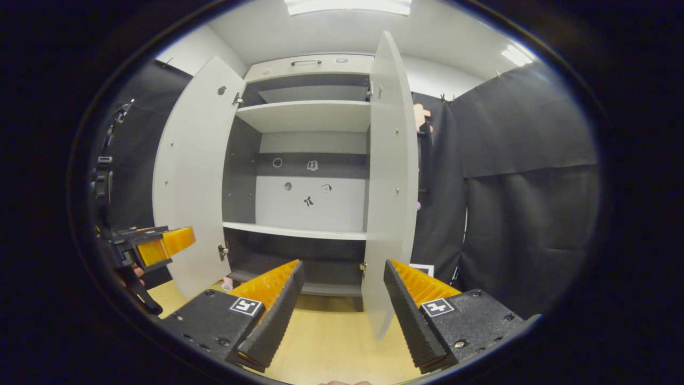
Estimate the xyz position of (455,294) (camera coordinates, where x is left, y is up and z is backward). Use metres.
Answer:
(-0.063, -0.063, -0.065)

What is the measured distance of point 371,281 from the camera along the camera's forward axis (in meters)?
0.348

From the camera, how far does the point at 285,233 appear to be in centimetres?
47.4

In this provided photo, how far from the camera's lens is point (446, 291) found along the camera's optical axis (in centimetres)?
7.9

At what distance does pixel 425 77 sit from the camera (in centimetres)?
98.4

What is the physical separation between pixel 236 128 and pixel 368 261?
2.180 ft

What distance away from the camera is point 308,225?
0.752 meters

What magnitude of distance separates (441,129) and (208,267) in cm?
147.3

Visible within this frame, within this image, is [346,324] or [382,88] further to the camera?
[346,324]

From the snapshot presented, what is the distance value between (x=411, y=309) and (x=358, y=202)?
0.680 m

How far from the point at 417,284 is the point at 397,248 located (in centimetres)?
11.5

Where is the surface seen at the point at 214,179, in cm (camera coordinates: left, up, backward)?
(40.1, 5.9, -42.2)

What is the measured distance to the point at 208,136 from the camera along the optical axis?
0.360 metres

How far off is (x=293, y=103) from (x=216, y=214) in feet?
1.525

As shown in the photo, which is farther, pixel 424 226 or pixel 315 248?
pixel 424 226

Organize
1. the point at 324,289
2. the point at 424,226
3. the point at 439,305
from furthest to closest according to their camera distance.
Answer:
the point at 424,226 → the point at 324,289 → the point at 439,305

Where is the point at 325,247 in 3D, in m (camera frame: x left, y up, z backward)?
(0.082, -0.263, -0.751)

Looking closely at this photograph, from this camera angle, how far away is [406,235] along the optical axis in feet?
0.636

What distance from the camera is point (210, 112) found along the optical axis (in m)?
0.335

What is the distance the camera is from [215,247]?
0.417 m

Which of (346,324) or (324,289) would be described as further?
(324,289)

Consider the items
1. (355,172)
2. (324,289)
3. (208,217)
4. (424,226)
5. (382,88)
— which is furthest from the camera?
(424,226)

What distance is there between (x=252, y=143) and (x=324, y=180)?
375mm
